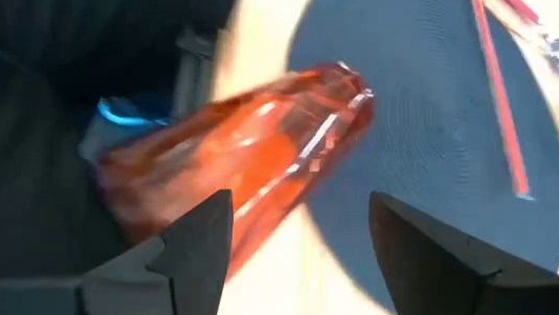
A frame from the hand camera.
Measured at the fingertips, my distance to the thin red stick near [503, 110] is 14.3 inches.
